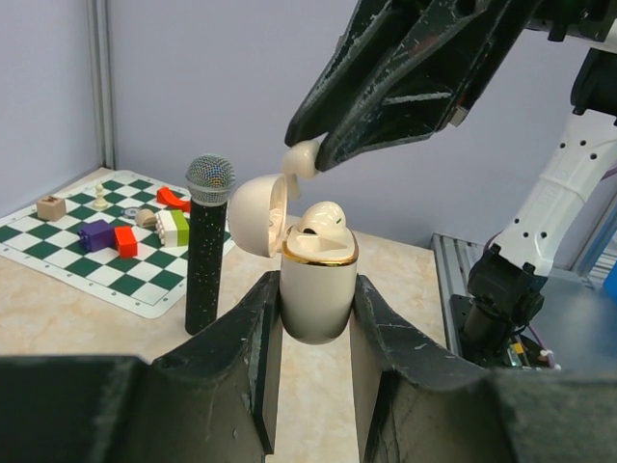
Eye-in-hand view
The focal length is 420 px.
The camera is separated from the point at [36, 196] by 29 in.
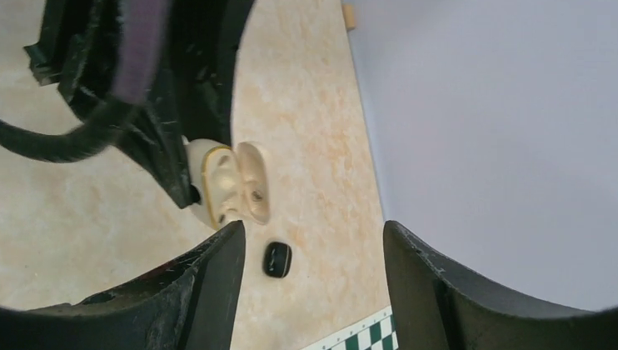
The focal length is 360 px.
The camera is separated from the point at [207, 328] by 4 in.
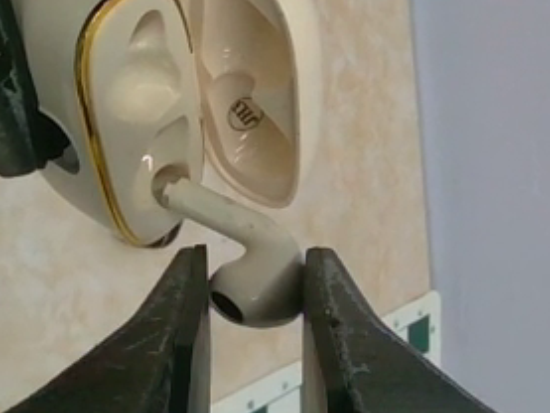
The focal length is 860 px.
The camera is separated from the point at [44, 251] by 18 in.
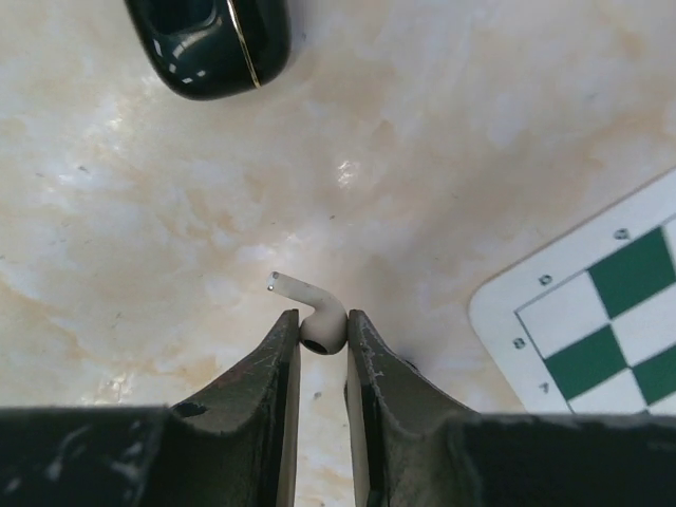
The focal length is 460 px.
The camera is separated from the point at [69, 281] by 7 in.
